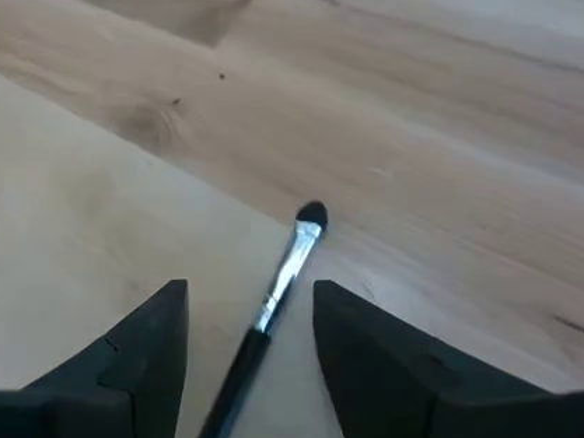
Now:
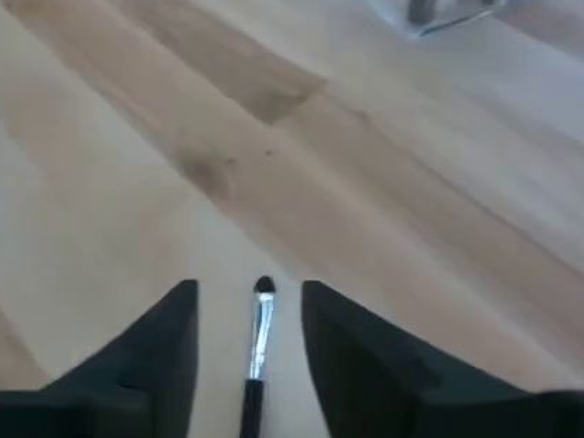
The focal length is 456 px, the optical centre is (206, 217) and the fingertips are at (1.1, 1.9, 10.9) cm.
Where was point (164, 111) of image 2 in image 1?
[82, 68]
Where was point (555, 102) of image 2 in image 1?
out of view
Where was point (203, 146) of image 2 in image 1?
[138, 95]
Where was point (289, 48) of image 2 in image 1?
out of view
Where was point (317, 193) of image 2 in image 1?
[295, 110]
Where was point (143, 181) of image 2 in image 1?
[72, 159]
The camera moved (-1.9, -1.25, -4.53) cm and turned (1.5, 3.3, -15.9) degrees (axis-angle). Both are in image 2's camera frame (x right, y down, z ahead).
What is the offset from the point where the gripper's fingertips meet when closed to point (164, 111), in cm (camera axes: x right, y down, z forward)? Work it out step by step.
Same point in image 1: (82, 68)
Lens distortion: small
Corrected for the turn = (82, 68) rotated by (-1.5, -3.3, 15.9) degrees = (99, 47)
Shift in x = 99 - 164 = -65 px
Pixels from centre = 99 - 206 = -107 px
Depth = (focal length * move right - pixels from centre * move ahead) / shift = (456 * (-1.9) - (-107) * (-4.53)) / (-65) = (-866.4 - 484.71) / (-65) = -1351.11 / (-65) = 20.8 cm
Right of the camera = (x - centre x) * depth / focal length = (164 - 206) * 20.8 / 456 = -1.9 cm
Down from the camera = (y - centre y) * depth / focal length = (111 - 217) * 20.8 / 456 = -4.8 cm
Offset = (right, down, depth) - fingertips = (-1.9, -4.8, 20.8) - (1.1, 1.9, 10.9) = (-3.0, -6.7, 9.9) cm
Is that point where the fingertips would close? no
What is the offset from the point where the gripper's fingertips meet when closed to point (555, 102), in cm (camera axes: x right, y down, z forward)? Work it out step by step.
Same point in image 1: out of view, so can't triangulate
Depth by eye: about 19.9 cm
Right of the camera: about 15.4 cm
Down from the camera: about -5.1 cm
Offset = (right, down, depth) - fingertips = (15.4, -5.1, 19.9) - (1.1, 1.9, 10.9) = (14.3, -7.0, 9.0) cm
Is that point where the fingertips would close? no
